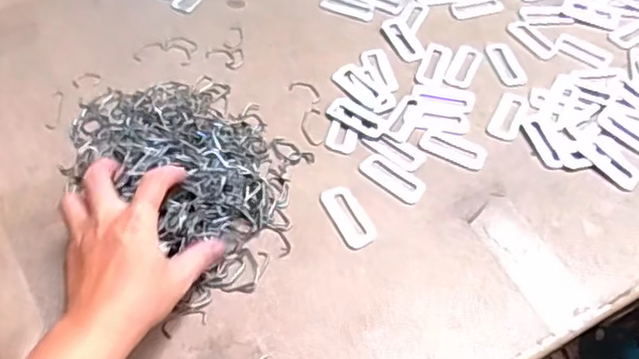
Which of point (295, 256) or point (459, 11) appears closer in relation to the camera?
point (295, 256)

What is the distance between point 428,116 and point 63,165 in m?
0.335

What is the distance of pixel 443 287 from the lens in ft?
1.599

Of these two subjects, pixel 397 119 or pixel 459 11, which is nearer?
pixel 397 119

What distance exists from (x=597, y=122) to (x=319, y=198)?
282mm

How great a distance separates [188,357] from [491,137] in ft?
1.095

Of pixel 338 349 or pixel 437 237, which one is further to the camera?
pixel 437 237

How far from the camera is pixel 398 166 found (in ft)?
1.827

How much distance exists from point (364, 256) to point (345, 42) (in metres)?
0.253

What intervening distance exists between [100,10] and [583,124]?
0.510m

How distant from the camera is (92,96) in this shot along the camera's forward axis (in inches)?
23.35

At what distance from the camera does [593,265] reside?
1.656ft

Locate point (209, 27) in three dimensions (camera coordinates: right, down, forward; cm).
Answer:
(-11.6, -16.0, 65.6)

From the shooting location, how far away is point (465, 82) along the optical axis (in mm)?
624

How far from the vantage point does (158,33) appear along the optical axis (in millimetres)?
645

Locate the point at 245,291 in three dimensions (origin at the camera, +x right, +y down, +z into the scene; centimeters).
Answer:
(-5.8, 8.7, 48.2)

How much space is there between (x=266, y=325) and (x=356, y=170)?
163 millimetres

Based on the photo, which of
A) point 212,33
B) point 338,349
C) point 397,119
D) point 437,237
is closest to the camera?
point 338,349

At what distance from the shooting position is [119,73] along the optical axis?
0.610 meters

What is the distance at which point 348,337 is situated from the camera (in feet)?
1.524

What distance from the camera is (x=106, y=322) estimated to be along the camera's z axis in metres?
0.390

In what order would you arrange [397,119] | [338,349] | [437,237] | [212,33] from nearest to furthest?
[338,349] < [437,237] < [397,119] < [212,33]

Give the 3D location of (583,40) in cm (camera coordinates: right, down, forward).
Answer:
(28.2, -14.8, 66.2)
